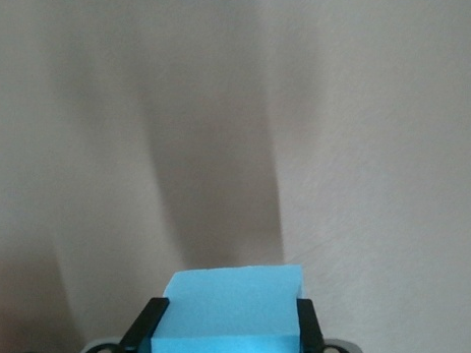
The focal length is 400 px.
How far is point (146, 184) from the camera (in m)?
0.234
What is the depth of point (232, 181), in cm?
23.1
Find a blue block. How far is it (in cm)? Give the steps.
Position in the image: (225, 342)
Endpoints: (152, 344), (298, 344)
Size in the image = 298 - 152 = 146 px
Physical size ≈ 4.9 cm
Depth = focal length * physical size / size in the image = 400 * 4.9 / 146 = 13.4 cm
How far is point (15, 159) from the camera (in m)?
0.233
